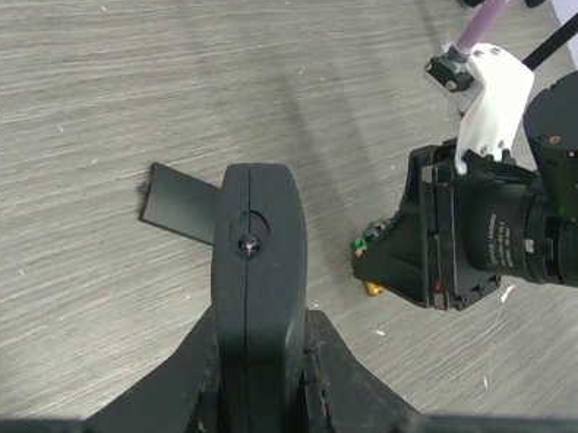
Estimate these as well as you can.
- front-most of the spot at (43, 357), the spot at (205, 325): spot at (205, 325)
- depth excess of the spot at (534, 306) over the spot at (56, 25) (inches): 8.8
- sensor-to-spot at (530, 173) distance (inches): 14.5
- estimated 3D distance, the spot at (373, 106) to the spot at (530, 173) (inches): 7.2
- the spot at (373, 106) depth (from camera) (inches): 20.6
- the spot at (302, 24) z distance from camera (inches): 19.6
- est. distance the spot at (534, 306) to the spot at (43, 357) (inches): 17.7
